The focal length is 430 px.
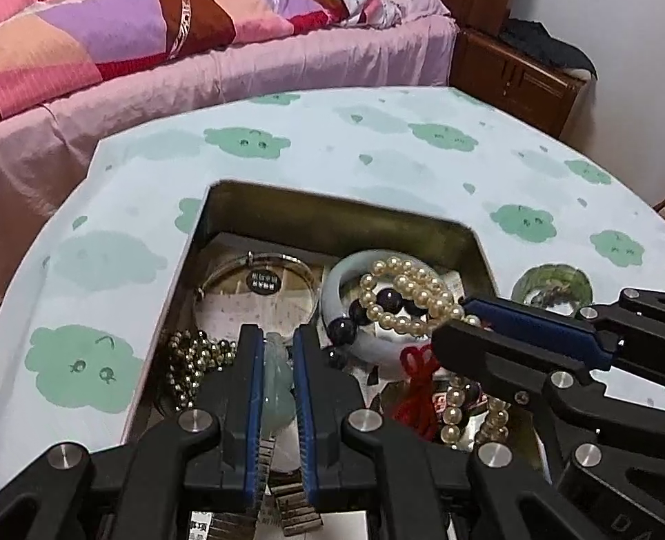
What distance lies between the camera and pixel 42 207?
601 mm

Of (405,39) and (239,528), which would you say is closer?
(239,528)

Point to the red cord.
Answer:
[413,383]

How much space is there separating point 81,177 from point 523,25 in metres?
1.741

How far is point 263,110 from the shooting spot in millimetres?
349

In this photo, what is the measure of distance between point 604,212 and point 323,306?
0.317 meters

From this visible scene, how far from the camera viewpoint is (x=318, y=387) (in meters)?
0.092

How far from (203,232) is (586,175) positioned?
0.399 meters

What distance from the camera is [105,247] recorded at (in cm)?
21.2

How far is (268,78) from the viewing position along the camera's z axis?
34.60 inches

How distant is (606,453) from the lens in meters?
0.078

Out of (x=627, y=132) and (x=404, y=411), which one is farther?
(x=627, y=132)

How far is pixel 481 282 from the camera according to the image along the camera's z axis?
8.29 inches

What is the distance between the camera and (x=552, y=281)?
0.839ft

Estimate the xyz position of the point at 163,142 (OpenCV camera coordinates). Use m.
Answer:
(-0.126, -0.095, 0.291)

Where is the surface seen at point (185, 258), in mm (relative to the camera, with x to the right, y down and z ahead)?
(-59, -4, 165)

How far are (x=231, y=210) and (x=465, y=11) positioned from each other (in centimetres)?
169.5
